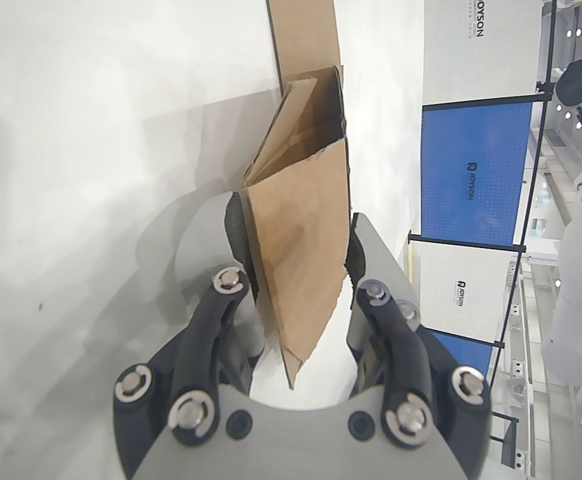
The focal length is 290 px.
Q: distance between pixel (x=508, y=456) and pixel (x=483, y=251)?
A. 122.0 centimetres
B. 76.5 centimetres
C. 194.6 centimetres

C

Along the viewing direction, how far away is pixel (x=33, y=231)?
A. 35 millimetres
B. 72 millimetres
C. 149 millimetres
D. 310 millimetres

B

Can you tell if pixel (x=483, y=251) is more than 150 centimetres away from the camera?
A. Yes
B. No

A

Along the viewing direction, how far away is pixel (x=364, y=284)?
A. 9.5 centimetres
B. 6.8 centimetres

A

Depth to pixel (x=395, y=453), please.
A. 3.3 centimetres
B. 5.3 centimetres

B

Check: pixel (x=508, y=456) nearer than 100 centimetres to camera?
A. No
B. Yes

A

